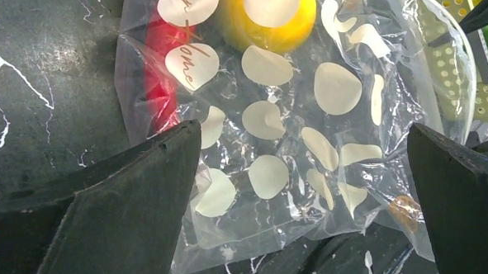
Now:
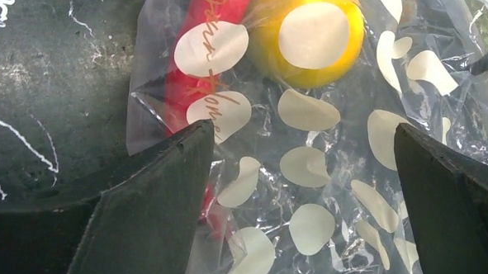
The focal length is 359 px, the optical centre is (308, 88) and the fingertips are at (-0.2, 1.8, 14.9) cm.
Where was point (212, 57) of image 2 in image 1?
[189, 9]
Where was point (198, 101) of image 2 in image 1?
[175, 50]
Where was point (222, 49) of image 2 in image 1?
[197, 3]
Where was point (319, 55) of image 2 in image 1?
[275, 15]
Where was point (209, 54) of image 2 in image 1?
[186, 7]
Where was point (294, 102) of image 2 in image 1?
[255, 58]
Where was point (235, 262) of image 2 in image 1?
[200, 190]
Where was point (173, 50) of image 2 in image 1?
[156, 3]
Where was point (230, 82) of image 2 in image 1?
[202, 34]
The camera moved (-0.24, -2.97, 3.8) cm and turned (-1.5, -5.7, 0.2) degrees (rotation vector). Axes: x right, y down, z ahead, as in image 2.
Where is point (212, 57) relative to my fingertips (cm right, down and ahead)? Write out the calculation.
Match in image 1: (189, 9)
Lens distortion: small
Without the rotation = (189, 9) rotated by (1.5, 5.7, -0.2) degrees = (227, 2)
Disparity in y = 2 - 57 = -55 px
Pixels from centre = 2 - 88 = -86 px
Depth = (focal length × move down - pixels from centre × move ahead) / disparity = (359 × (-2.97) - (-86) × 3.8) / (-55) = (-1066.23 - (-326.8)) / (-55) = -739.43 / (-55) = 13.4 cm
Right of the camera = (x - centre x) × depth / focal length = (212 - 308) × 13.4 / 359 = -3.6 cm
Down from the camera = (y - centre y) × depth / focal length = (57 - 88) × 13.4 / 359 = -1.2 cm
From the fingertips = (right, down, depth) - fingertips = (-3.6, -1.2, 13.4) - (-0.2, 1.8, 14.9) = (-3.4, -3.0, -1.5) cm
Is that point where the fingertips would close? no
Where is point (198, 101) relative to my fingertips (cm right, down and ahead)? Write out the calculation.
Match in image 1: (175, 50)
Lens distortion: small
Without the rotation = (175, 50) rotated by (1.5, 5.7, -0.2) degrees = (214, 42)
Disparity in y = 42 - 101 = -59 px
Pixels from centre = 42 - 88 = -46 px
Depth = (focal length × move down - pixels from centre × move ahead) / disparity = (359 × (-2.97) - (-46) × 3.8) / (-59) = (-1066.23 - (-174.8)) / (-59) = -891.43 / (-59) = 15.1 cm
Right of the camera = (x - centre x) × depth / focal length = (198 - 308) × 15.1 / 359 = -4.6 cm
Down from the camera = (y - centre y) × depth / focal length = (101 - 88) × 15.1 / 359 = 0.5 cm
From the fingertips = (right, down, depth) - fingertips = (-4.6, 0.5, 15.1) - (-0.2, 1.8, 14.9) = (-4.4, -1.3, 0.2) cm
Is that point where the fingertips would close? maybe
